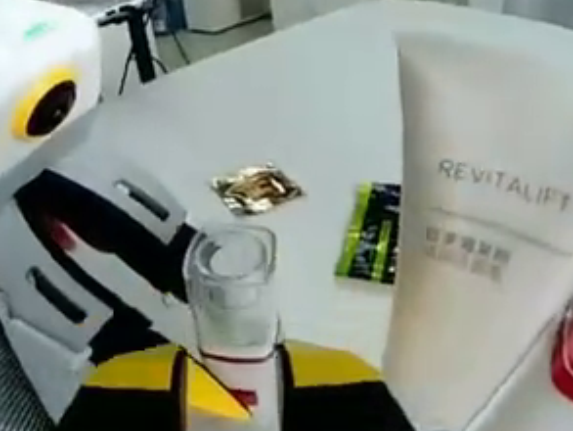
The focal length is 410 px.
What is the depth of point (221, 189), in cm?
36.7
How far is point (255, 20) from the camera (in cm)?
371.4
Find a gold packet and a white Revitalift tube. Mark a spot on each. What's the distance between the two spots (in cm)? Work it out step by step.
Gold packet: pixel (253, 191), depth ≈ 35.8 cm
White Revitalift tube: pixel (523, 161), depth ≈ 6.9 cm
Offset across the image ≈ 4.9 cm
Depth offset = 35.8 − 6.9 = 28.9 cm
Distance = √(offset across the image² + depth offset²) = √(4.9² + 28.9²) = 29.3 cm
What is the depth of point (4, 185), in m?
0.124
